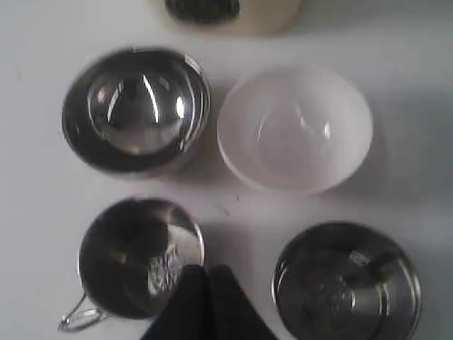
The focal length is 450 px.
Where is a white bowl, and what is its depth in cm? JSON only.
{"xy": [294, 129], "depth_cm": 40.9}
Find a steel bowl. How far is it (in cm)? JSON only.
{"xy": [136, 108], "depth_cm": 36.0}
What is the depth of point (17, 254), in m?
0.397
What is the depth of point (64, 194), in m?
0.417
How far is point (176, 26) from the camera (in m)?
0.470
